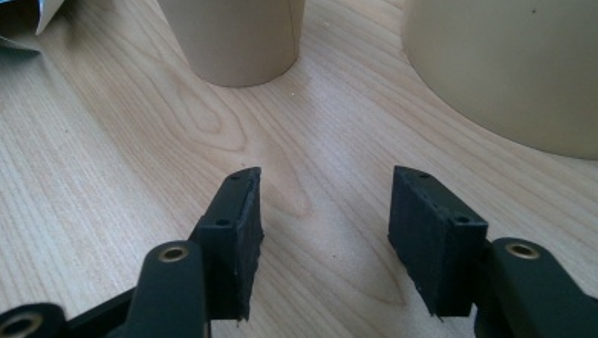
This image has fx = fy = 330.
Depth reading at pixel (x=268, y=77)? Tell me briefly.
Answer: Pixel (x=268, y=77) has a depth from the camera of 144 millimetres.
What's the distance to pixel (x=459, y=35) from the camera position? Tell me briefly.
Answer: Pixel (x=459, y=35) has a depth from the camera of 121 millimetres.
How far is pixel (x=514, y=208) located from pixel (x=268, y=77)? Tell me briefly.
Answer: In the real scene, pixel (x=514, y=208) and pixel (x=268, y=77) are separated by 107 millimetres, point to point.
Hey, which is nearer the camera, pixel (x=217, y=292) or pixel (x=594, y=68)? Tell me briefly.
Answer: Of the two, pixel (x=217, y=292) and pixel (x=594, y=68), the one nearest the camera is pixel (x=217, y=292).
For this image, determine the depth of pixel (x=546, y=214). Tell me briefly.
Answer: Pixel (x=546, y=214) is at a depth of 113 millimetres.
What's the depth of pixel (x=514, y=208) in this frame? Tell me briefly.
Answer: Seen from the camera, pixel (x=514, y=208) lies at a depth of 114 millimetres.
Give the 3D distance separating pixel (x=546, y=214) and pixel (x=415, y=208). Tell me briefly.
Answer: The 3D distance between pixel (x=546, y=214) and pixel (x=415, y=208) comes to 66 millimetres.
